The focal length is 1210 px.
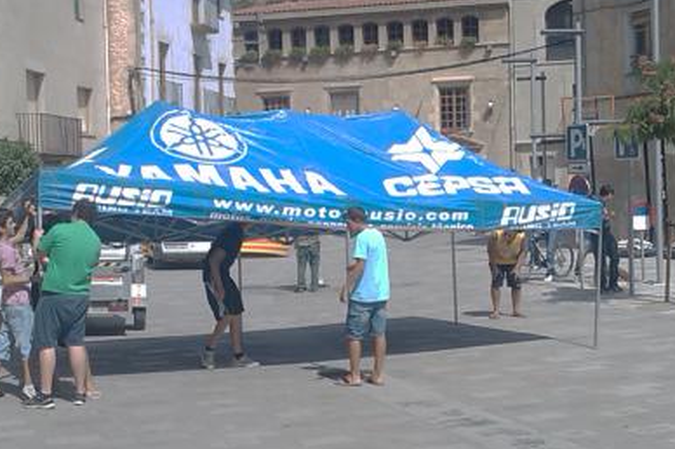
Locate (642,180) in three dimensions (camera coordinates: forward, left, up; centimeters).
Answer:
(3510, -880, 128)

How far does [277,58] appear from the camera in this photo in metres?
61.8

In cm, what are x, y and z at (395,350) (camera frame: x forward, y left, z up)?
(1401, -67, -145)

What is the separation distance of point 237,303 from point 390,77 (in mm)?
48447

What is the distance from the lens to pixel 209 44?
50485mm

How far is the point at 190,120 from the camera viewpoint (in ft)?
43.0

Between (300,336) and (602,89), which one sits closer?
(300,336)

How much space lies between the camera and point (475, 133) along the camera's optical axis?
5941 cm

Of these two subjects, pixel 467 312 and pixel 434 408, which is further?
pixel 467 312

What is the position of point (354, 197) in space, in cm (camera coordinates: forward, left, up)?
(1231, -17, 27)

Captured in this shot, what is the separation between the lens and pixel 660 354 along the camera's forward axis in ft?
43.2

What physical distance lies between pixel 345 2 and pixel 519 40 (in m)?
9.99

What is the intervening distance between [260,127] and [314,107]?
48335 mm

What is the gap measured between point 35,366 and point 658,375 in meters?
6.31

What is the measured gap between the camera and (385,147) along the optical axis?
1404cm

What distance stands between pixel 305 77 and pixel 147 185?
50564 mm

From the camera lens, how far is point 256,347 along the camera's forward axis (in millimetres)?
14507

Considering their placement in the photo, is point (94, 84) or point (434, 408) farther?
point (94, 84)

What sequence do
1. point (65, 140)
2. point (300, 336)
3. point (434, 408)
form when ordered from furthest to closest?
1. point (65, 140)
2. point (300, 336)
3. point (434, 408)

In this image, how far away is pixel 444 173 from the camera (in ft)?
44.1

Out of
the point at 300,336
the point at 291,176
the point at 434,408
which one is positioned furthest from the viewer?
the point at 300,336

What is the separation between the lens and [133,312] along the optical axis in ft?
54.2

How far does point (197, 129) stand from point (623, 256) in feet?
53.2
